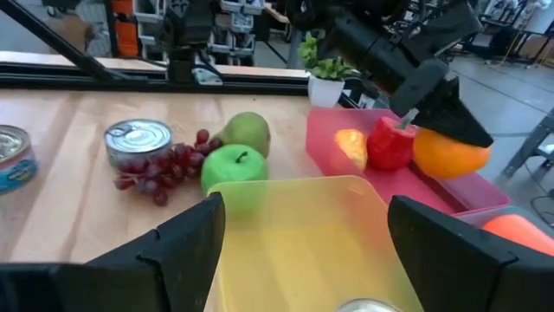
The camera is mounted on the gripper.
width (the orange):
46 mm.
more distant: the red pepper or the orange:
The red pepper.
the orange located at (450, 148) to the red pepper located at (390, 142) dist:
149 mm.
